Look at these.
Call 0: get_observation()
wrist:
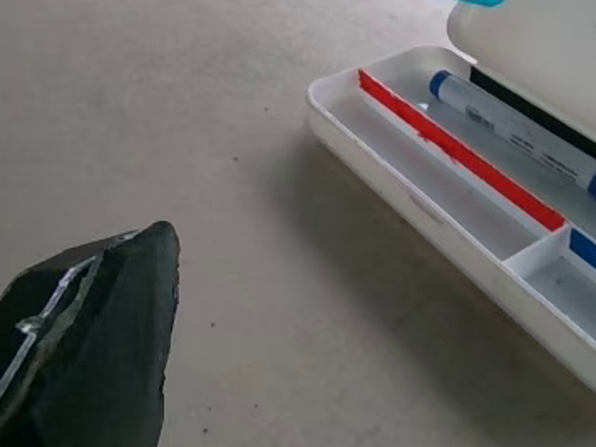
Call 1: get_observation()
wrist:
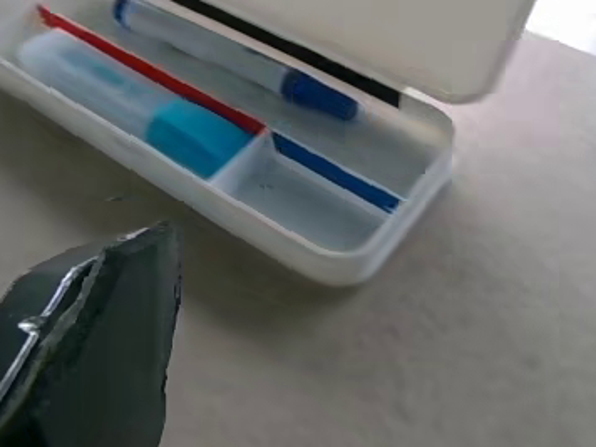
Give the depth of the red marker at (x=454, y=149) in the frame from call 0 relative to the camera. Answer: 27.9 centimetres.
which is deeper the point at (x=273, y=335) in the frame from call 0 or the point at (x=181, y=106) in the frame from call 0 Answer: Probably the point at (x=181, y=106) in the frame from call 0.
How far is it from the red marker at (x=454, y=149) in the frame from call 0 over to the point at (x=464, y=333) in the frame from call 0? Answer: They're about 8.6 centimetres apart.
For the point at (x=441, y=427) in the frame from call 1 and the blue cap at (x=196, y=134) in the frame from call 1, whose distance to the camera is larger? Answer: the blue cap at (x=196, y=134) in the frame from call 1
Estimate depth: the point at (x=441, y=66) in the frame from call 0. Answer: 32.6 centimetres from the camera.
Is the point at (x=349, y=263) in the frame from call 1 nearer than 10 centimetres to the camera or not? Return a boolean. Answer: false
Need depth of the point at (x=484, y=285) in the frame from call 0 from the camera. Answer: Looks like 23.6 centimetres.
